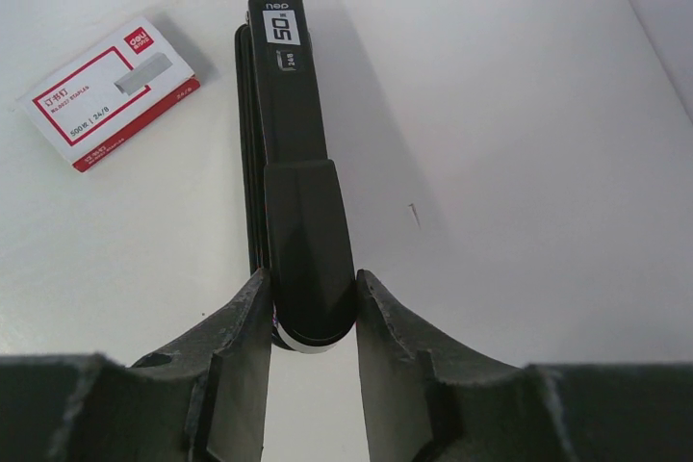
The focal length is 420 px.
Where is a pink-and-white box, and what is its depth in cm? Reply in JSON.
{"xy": [108, 93], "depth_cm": 18.3}
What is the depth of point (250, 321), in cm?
9.5
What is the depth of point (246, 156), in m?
0.195
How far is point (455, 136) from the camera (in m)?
0.219
